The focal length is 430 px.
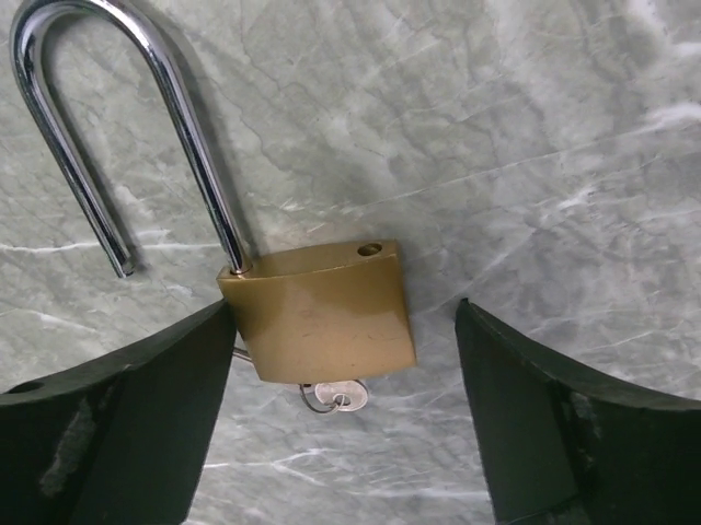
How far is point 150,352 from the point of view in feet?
0.317

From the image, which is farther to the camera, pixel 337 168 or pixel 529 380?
pixel 337 168

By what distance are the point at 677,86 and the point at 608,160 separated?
0.075 ft

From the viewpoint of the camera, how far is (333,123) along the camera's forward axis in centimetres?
11.9

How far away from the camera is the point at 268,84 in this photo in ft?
0.375

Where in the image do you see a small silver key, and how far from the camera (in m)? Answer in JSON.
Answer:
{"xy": [334, 396], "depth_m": 0.167}

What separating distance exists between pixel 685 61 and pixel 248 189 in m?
0.121

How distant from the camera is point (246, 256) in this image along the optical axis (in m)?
0.136

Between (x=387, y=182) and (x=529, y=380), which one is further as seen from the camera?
(x=387, y=182)

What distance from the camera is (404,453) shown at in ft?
0.636

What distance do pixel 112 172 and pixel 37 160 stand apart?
0.022 m

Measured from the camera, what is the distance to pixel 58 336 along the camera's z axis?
165mm

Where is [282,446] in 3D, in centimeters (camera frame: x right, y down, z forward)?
(-3.5, 8.5, 19.5)

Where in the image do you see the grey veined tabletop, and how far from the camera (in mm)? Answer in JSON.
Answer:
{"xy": [526, 131], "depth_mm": 118}

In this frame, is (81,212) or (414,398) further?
(414,398)

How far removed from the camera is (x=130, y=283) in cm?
15.1

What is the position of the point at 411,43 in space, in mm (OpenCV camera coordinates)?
(13, -55, 108)

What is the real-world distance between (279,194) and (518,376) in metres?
0.083

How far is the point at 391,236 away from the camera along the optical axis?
0.448 feet
